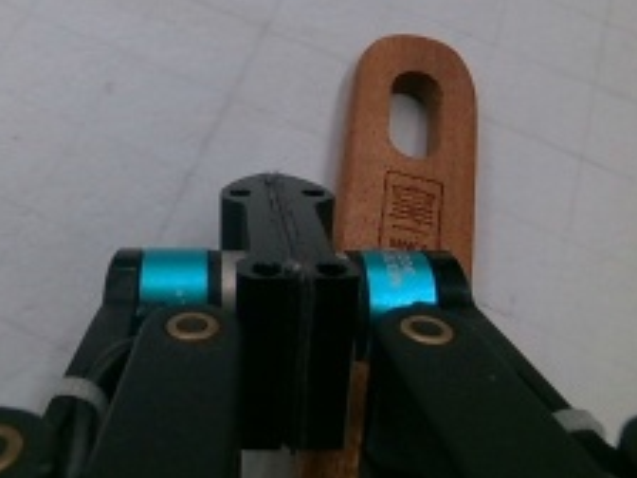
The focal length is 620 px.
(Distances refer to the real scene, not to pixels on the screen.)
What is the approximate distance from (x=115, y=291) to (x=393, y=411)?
0.122ft

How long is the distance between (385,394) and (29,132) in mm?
82

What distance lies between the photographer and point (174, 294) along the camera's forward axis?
78 millimetres

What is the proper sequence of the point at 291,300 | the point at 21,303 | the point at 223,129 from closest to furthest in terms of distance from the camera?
the point at 291,300, the point at 21,303, the point at 223,129

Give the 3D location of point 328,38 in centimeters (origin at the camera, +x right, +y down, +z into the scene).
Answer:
(0.2, -4.4, 13.4)

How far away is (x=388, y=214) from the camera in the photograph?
0.115 meters

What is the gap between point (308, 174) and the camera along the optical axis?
0.397 ft

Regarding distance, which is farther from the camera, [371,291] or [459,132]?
[459,132]

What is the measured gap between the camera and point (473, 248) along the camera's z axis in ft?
0.406

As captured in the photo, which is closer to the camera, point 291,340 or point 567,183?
point 291,340

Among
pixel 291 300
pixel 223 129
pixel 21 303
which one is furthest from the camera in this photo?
pixel 223 129

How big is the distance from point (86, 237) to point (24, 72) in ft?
0.126

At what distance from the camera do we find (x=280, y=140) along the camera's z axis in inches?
4.81

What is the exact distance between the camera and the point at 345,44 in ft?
0.442

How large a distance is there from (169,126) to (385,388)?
0.071 metres

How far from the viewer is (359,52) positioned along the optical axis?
135mm

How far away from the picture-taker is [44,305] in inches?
3.92

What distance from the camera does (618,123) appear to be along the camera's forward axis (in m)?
0.144

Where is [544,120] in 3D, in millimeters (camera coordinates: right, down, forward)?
(47, -25, 139)

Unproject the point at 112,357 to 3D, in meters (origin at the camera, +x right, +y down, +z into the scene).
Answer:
(-0.024, 0.014, 0.070)

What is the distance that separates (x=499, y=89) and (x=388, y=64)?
26 millimetres

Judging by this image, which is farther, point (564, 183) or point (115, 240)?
point (564, 183)
